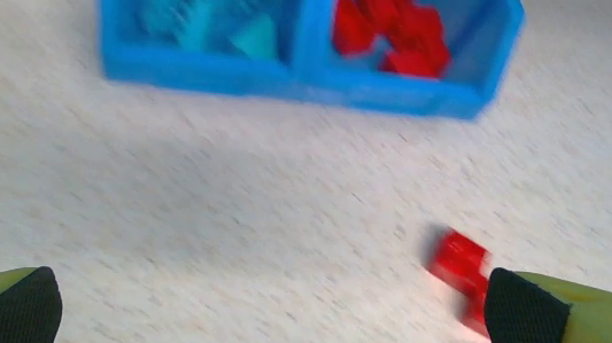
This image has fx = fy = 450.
Which way should I jog the tool to line it up with the red bricks at 393,26, left or right?
Answer: Right.
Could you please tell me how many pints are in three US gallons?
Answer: There are 24 US pints in three US gallons.
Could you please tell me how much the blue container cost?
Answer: Sorry, the photo can't show that.
By how much should the gripper move forward to bring its tips level with the red bricks at 393,26?
Answer: Approx. 363 mm.
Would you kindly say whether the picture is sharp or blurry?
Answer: It's rather blurry.
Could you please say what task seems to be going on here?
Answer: Apparently sorting small pieces by colour.
